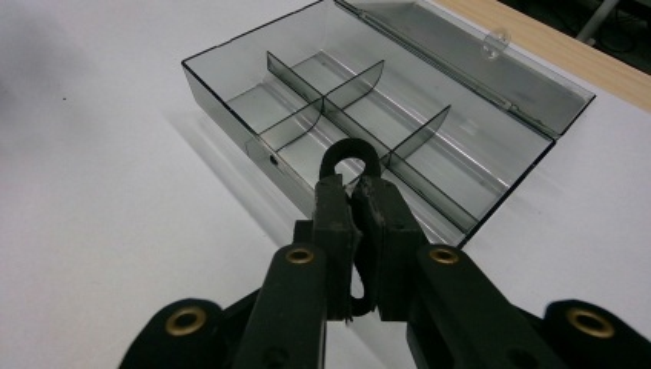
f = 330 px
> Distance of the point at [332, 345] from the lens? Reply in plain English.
The point at [332, 345] sits 6.3 inches from the camera.
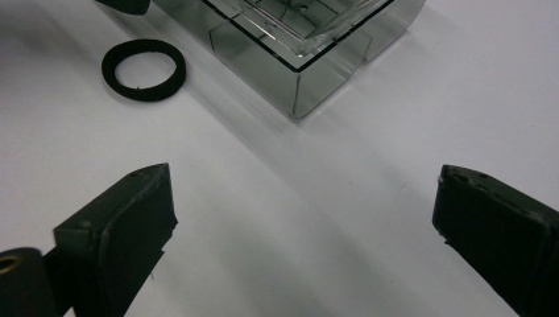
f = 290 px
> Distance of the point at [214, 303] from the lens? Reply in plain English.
The point at [214, 303] sits 4.6 inches from the camera.
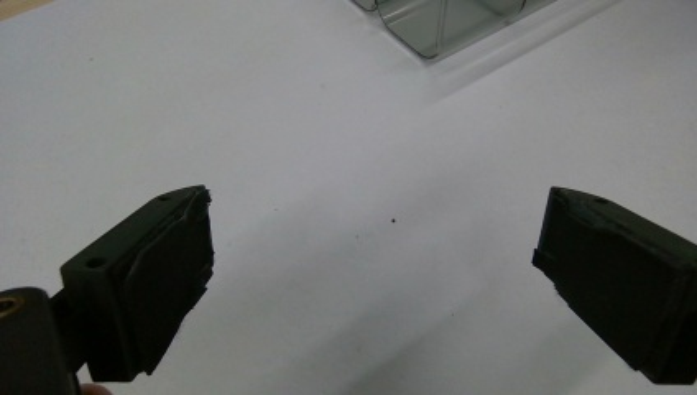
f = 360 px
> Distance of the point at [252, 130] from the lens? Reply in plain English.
The point at [252, 130] sits 7.7 inches from the camera.
